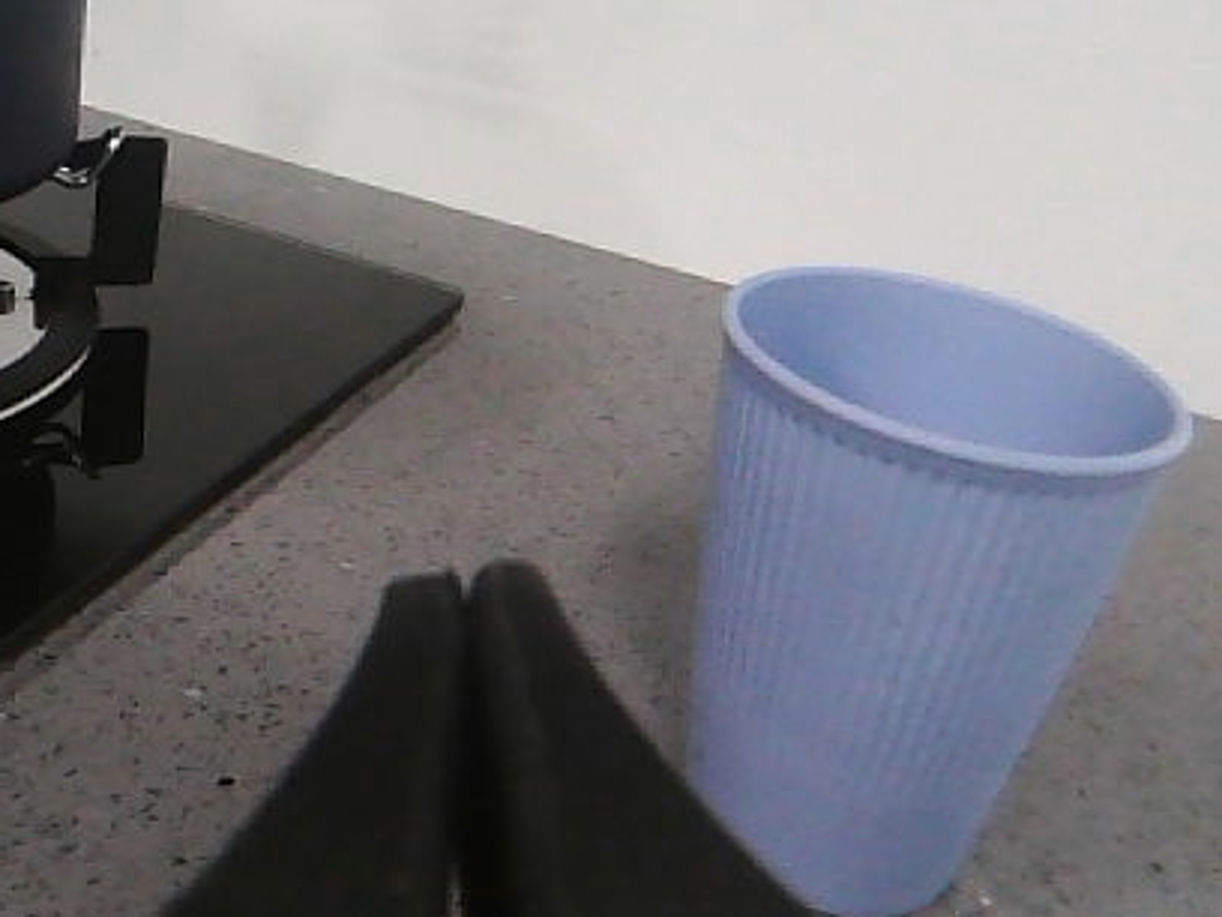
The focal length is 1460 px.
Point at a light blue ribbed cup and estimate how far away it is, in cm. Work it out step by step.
Location: (944, 459)
Edges: (718, 495), (1062, 677)
Span in pixels = sqrt((1062 - 718)^2 + (677 - 495)^2) = 389 px
Actual span: about 6.8 cm
Distance = focal length * actual span / span in pixels = 1460 * 6.8 / 389 = 25.5 cm
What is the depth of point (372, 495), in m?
0.411
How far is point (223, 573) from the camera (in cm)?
36.3
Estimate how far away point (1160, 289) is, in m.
0.541
